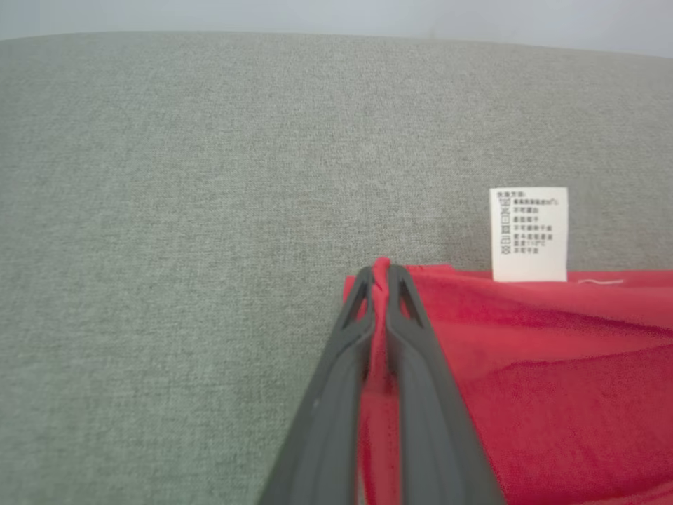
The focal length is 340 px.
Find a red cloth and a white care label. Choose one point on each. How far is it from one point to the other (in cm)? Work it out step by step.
Red cloth: at (639, 376), depth ≈ 13.4 cm
White care label: at (531, 216), depth ≈ 12.2 cm
Difference in the image plane ≈ 8.0 cm
Depth difference = 13.4 − 12.2 = 1.2 cm
Total distance = √(difference in the image plane² + depth difference²) = √(8.0² + 1.2²) = 8.1 cm
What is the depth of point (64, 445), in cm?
10.9
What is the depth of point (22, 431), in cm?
10.9
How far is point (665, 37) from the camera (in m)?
0.429
